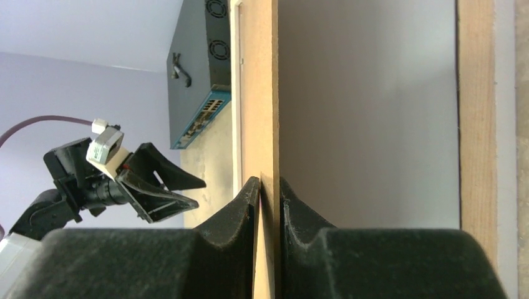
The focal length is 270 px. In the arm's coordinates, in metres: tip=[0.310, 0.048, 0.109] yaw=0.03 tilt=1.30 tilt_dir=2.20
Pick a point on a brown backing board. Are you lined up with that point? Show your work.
Brown backing board: pixel (481, 51)
Spot straight below the gripper: (390, 176)
Error right in the picture ≈ 0.059 m
Error up in the picture ≈ 0.069 m
Picture right, in the arm's axes = (cos(yaw), sin(yaw)) = (cos(0.03), sin(0.03)) = (1.000, 0.030)
Picture up, in the arm's axes = (-sin(yaw), cos(yaw)) = (-0.030, 1.000)
Move = error right × picture right + error up × picture up = 0.059 × (1.000, 0.030) + 0.069 × (-0.030, 1.000) = (0.057, 0.071) m
New position = tip + move = (0.310, 0.048) + (0.057, 0.071) = (0.367, 0.119) m
Length of the move = √(0.057² + 0.071²) = 0.091 m
Lined up (within 0.02 m)? 0.091 ≥ 0.02, so no
